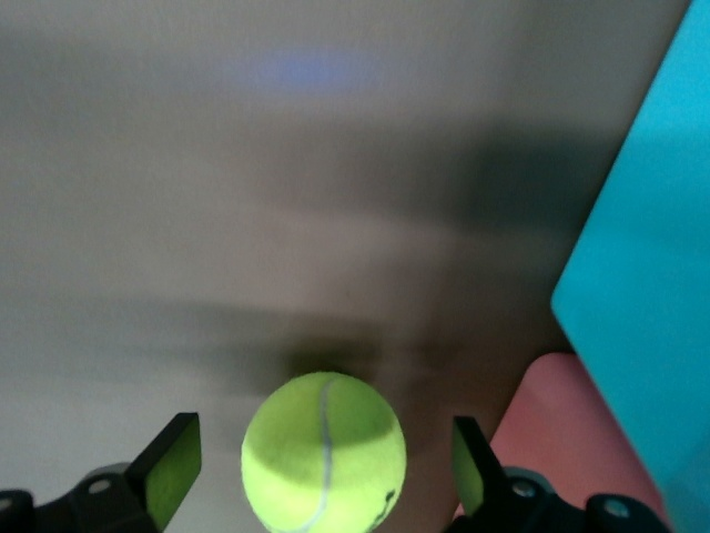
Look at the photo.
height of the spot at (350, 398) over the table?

3.4cm

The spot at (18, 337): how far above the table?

0.0cm

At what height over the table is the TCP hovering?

3.3cm

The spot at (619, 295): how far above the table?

3.8cm

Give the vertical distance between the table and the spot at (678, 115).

2.3cm

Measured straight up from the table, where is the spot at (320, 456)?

5.5cm

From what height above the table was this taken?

15.0cm

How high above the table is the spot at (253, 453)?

4.7cm

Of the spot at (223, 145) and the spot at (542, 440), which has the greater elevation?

the spot at (542, 440)

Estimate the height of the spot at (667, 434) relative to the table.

7.7cm

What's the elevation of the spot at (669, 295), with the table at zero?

5.4cm

